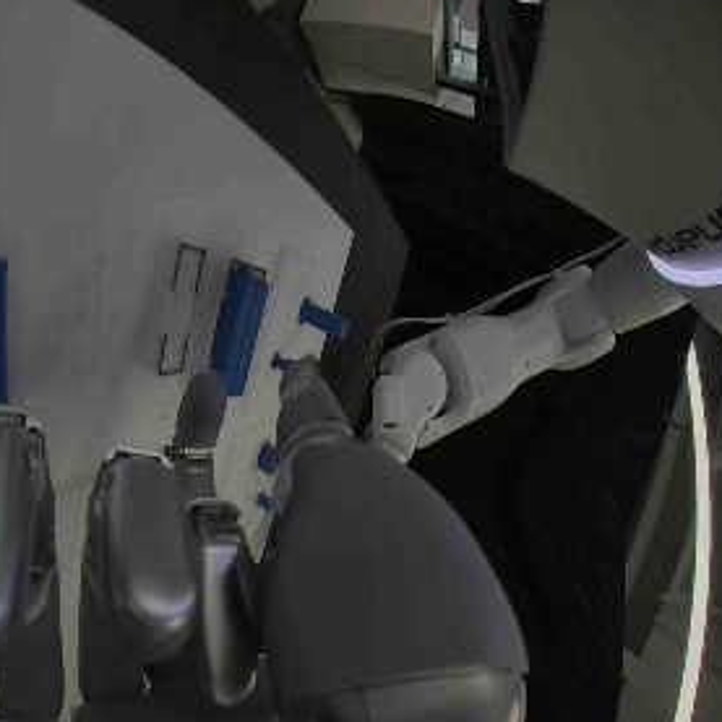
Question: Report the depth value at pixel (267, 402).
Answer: about 0.30 m

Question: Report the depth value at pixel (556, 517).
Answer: about 1.17 m

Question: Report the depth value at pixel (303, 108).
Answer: about 0.25 m

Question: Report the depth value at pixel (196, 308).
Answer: about 0.19 m

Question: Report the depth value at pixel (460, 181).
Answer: about 1.43 m

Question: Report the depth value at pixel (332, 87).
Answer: about 1.46 m

